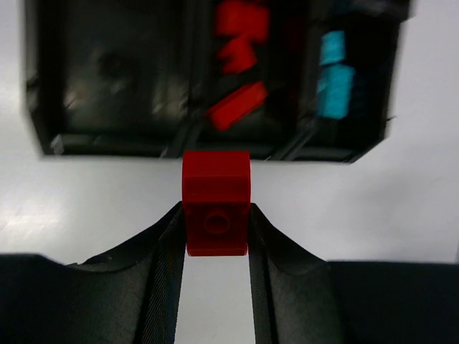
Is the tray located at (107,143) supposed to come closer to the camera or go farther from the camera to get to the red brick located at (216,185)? Closer
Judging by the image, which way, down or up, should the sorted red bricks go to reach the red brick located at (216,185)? Down
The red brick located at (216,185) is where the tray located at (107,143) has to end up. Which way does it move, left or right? Right
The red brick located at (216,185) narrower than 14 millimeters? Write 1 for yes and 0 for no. 0
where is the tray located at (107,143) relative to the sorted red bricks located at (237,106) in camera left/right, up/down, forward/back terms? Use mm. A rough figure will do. Left by 116 millimeters, then down by 44 millimeters, then back by 49 millimeters
